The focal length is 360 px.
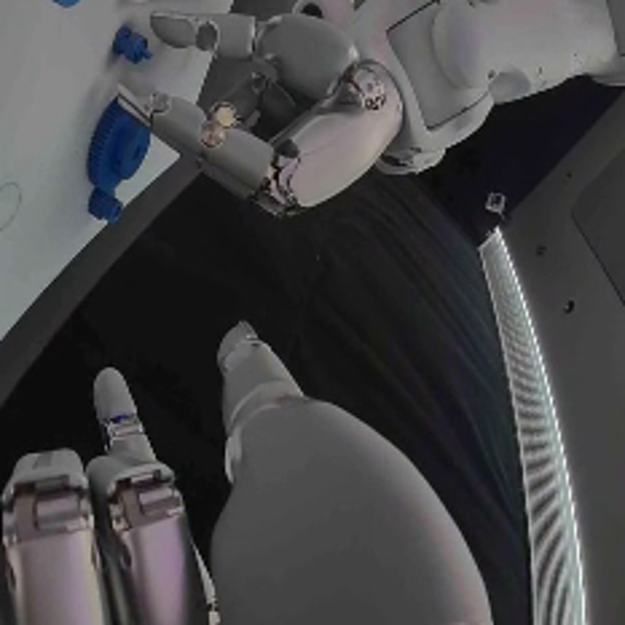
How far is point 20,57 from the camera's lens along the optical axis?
101mm

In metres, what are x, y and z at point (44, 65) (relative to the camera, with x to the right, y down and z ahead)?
(-0.106, -0.093, 0.119)

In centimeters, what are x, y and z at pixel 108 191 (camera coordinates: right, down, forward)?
(-13.9, -7.5, 22.7)

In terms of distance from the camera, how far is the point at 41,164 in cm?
15.3

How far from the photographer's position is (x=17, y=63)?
101 mm

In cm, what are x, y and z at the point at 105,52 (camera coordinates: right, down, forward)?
(-10.2, -12.0, 16.2)

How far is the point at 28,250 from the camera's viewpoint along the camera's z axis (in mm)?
175

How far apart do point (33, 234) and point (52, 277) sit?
0.057 m

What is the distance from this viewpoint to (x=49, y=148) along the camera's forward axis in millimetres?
154

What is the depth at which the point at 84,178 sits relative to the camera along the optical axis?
0.207 meters

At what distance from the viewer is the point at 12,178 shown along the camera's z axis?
0.431ft

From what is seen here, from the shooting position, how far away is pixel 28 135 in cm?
13.0

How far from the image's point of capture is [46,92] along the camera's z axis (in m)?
0.130
